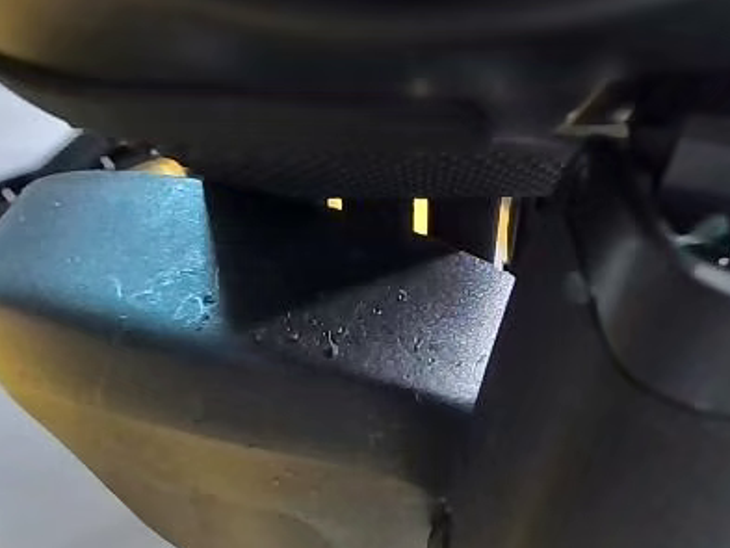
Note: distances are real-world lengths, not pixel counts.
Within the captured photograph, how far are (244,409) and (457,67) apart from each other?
0.191 feet

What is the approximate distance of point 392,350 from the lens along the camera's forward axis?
85 mm

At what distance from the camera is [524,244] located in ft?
0.247

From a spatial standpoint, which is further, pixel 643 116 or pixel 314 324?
pixel 314 324

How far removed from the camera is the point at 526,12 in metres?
0.049

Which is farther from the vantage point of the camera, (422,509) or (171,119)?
(422,509)

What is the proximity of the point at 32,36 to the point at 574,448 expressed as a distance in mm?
72

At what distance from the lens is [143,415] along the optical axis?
0.304ft

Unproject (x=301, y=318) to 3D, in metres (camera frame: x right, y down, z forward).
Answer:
(-0.010, 0.007, 0.088)

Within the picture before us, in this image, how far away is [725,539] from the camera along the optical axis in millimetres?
64

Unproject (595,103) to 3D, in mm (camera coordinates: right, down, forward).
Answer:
(23, -17, 55)

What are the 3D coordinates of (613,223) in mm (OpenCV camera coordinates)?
(25, -5, 55)

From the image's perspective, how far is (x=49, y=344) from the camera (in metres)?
0.094

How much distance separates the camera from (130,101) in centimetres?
6.5

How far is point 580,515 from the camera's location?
68 mm

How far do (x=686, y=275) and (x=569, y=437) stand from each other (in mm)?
24

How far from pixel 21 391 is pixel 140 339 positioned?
0.031m

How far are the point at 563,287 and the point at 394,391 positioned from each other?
32mm

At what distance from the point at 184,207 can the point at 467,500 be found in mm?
68

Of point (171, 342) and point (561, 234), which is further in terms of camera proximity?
point (171, 342)

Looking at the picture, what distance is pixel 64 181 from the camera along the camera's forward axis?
11.1cm
